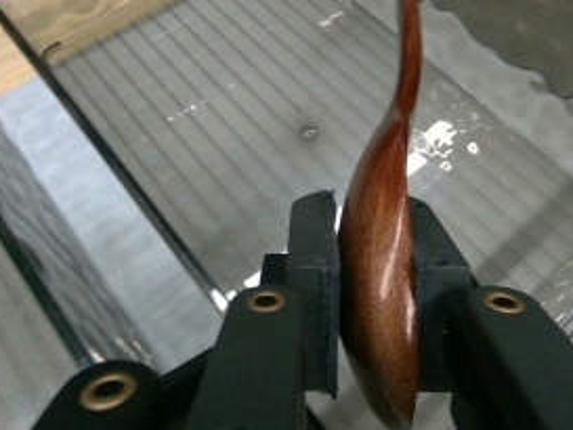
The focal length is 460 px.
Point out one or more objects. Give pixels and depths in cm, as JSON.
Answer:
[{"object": "wooden spoon", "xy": [380, 265], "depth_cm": 7.9}]

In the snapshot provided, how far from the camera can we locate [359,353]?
7.8cm

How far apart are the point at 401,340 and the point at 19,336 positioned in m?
0.158

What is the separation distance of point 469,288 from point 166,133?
0.555ft

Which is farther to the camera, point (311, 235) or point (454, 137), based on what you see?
point (454, 137)

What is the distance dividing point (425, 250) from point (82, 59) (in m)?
0.217

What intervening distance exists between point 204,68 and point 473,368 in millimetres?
200

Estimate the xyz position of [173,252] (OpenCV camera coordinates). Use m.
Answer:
(-0.045, 0.015, 0.188)

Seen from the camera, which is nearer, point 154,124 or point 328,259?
point 328,259

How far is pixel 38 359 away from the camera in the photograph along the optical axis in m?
0.174

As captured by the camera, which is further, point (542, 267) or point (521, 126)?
point (521, 126)

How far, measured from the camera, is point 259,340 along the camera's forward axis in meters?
0.064

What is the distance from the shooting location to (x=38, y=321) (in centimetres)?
17.9

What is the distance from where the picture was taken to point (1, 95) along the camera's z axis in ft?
0.739

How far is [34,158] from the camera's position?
0.691ft

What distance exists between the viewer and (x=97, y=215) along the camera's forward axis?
19.8cm

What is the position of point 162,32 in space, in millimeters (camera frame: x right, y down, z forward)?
(-64, -95, 239)

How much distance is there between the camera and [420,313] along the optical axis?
76mm
